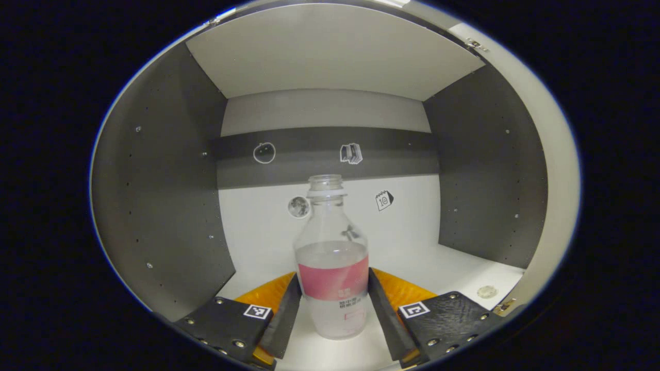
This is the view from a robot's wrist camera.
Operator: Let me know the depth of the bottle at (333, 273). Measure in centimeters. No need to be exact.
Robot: That's 10 cm.
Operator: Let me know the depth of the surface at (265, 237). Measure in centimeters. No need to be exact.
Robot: That's 28 cm.
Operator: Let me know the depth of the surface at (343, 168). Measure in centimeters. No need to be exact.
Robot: That's 32 cm.
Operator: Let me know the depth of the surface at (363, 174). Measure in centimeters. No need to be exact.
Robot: That's 32 cm.
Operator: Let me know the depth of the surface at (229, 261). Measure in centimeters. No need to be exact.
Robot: That's 26 cm.
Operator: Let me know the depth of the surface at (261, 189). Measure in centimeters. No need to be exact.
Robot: That's 29 cm.
